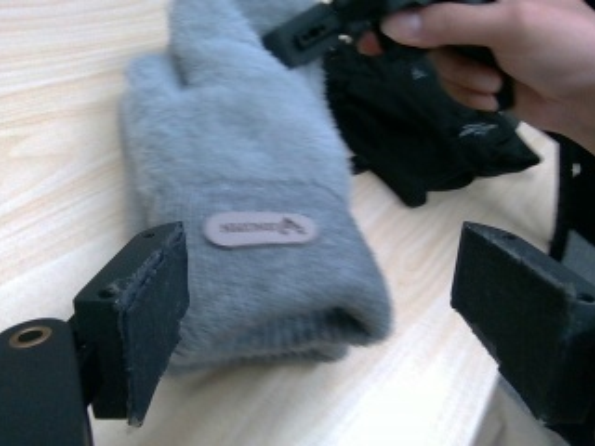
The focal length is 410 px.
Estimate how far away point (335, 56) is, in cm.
34.3
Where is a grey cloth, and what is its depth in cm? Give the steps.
Location: (235, 149)
Edges: (142, 202), (346, 162)
Span in pixels = √((346 − 142)² + (202 − 162)²) = 208 px
Physical span ≈ 9.0 cm
Distance = focal length × physical span / span in pixels = 410 × 9.0 / 208 = 17.7 cm
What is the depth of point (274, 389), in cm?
17.1
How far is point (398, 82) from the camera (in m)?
0.35
